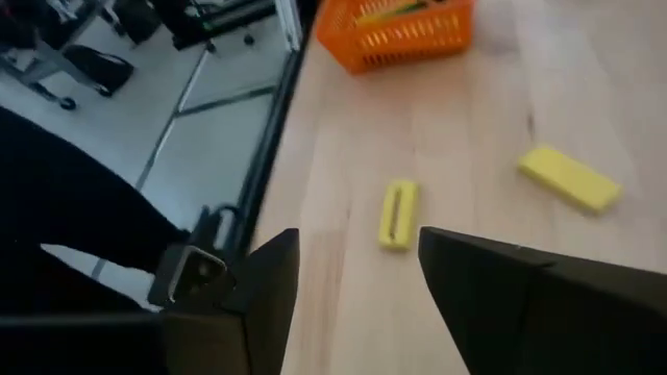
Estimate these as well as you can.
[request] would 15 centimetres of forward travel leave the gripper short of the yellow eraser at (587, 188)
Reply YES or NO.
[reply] NO
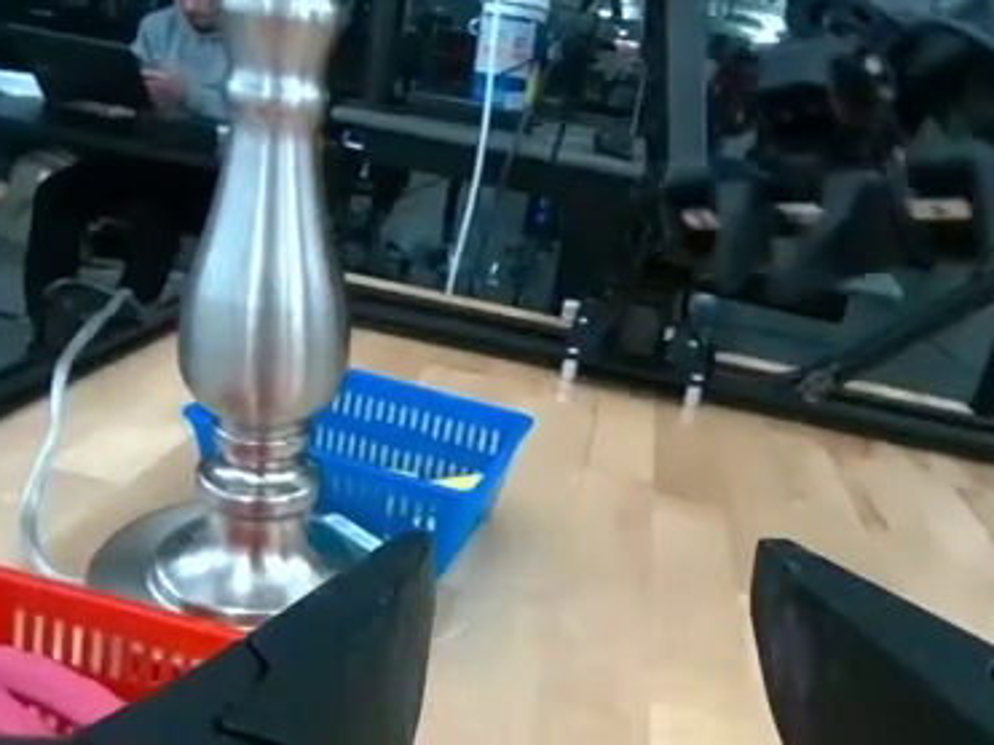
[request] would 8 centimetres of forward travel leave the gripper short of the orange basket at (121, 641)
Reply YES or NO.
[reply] YES
